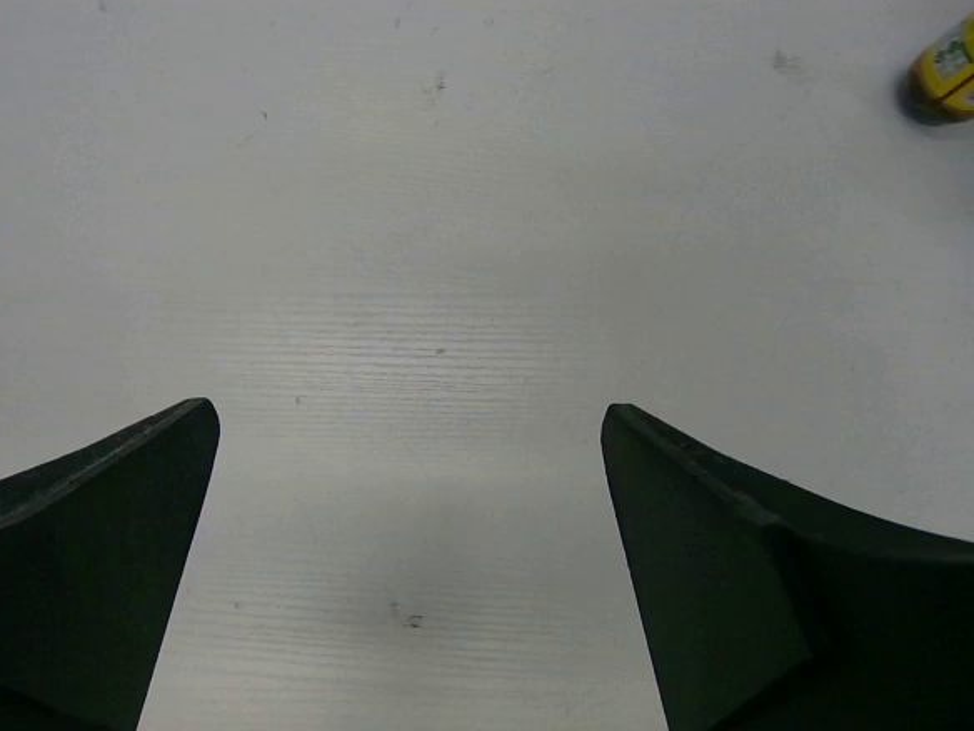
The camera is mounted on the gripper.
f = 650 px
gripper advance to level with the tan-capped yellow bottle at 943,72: 235 millimeters
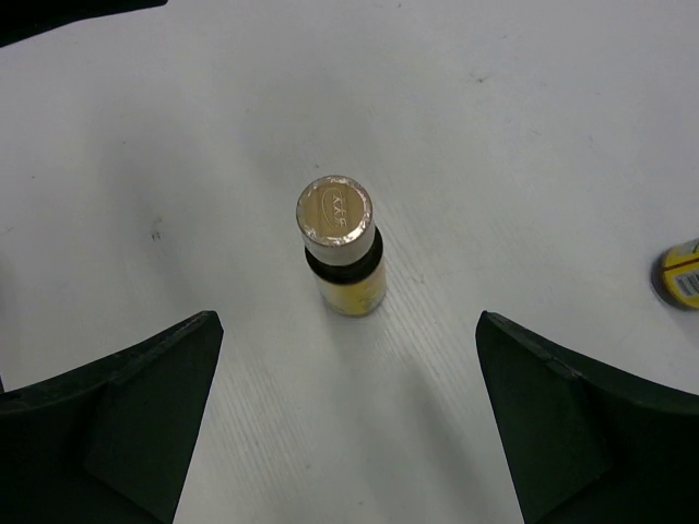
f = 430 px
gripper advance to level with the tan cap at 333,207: 32 millimeters
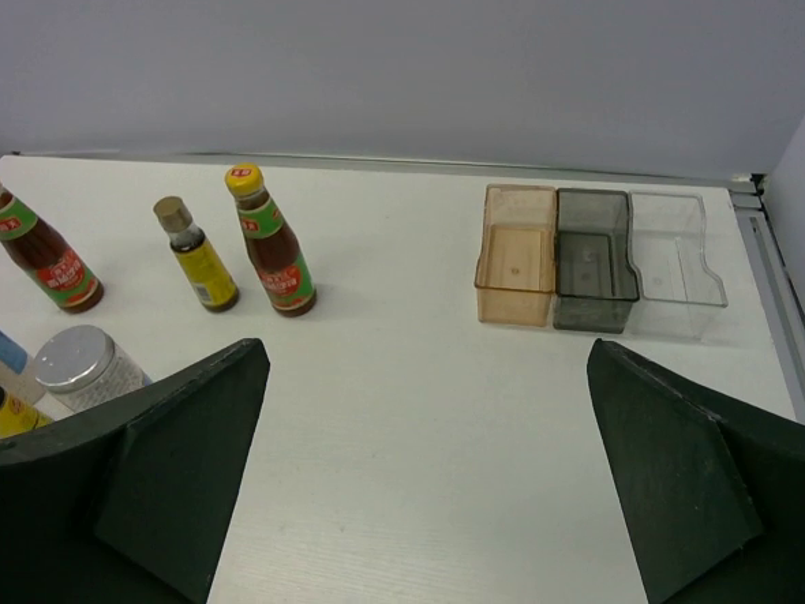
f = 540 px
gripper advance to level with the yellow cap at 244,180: 293 millimeters
